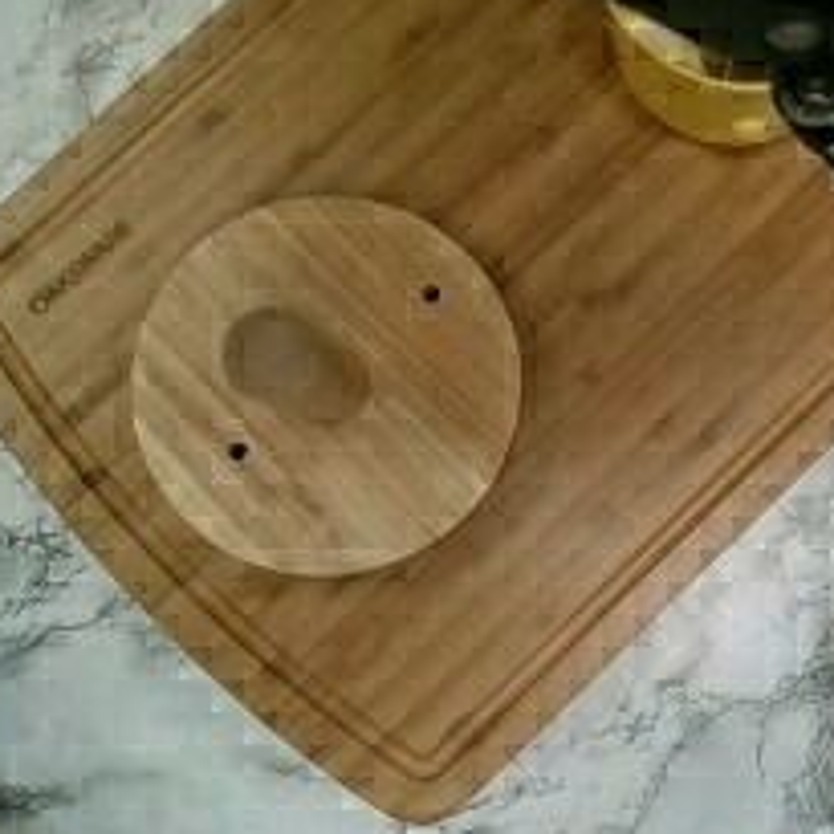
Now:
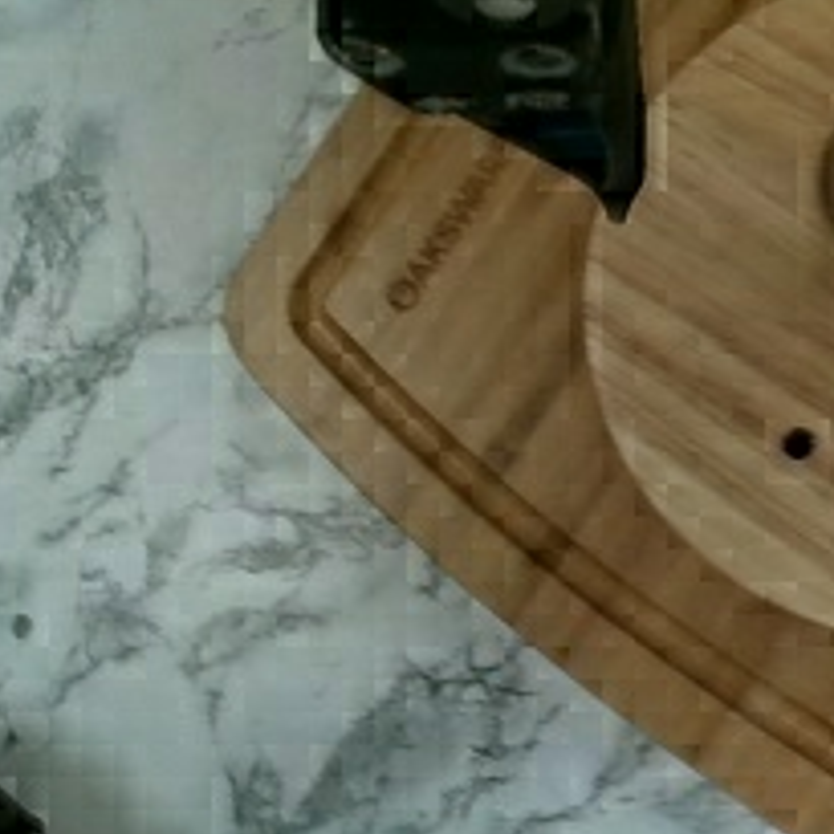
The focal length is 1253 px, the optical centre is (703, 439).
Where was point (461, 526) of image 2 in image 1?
[44, 450]
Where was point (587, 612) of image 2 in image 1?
[108, 516]
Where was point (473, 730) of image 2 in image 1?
[32, 569]
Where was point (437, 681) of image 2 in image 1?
[15, 536]
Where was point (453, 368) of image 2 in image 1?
[60, 354]
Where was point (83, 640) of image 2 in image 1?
out of view
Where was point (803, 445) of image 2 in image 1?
[240, 452]
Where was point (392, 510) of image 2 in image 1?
[3, 431]
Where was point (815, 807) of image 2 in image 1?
[213, 647]
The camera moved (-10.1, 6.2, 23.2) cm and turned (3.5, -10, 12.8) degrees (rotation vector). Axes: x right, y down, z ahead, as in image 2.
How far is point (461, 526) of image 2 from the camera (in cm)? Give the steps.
In image 1: (44, 450)
Lens distortion: small
With the camera's turn undone = (44, 450) rotated by (-3.5, 10, -12.8) degrees = (323, 636)
Disparity in x = 323 − 461 = -138 px
Pixels from centre = 323 − 703 = -380 px
Depth = (focal length × move right − pixels from centre × move ahead) / disparity = (1253 × (-10.1) − (-380) × 23.2) / (-138) = (-12655.3 − (-8816)) / (-138) = -3839.3 / (-138) = 27.8 cm
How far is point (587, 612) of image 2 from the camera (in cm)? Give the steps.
In image 1: (108, 516)
Lens distortion: small
With the camera's turn undone = (108, 516) rotated by (-3.5, 10, -12.8) degrees = (390, 685)
Disparity in x = 390 − 587 = -197 px
Pixels from centre = 390 − 703 = -313 px
Depth = (focal length × move right − pixels from centre × move ahead) / disparity = (1253 × (-10.1) − (-313) × 23.2) / (-197) = (-12655.3 − (-7261.6)) / (-197) = -5393.7 / (-197) = 27.4 cm
